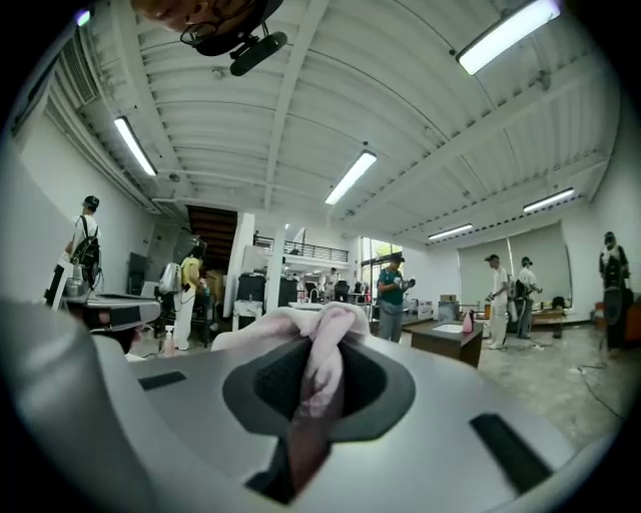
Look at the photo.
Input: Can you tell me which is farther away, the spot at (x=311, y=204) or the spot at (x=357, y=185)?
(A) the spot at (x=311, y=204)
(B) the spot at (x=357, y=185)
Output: A
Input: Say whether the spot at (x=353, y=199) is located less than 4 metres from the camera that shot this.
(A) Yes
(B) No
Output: A
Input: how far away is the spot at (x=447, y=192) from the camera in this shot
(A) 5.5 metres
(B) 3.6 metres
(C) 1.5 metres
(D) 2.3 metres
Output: D
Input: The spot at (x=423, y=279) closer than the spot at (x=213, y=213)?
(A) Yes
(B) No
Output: B
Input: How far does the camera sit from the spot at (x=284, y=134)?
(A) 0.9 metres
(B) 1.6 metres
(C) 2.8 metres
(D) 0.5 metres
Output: B
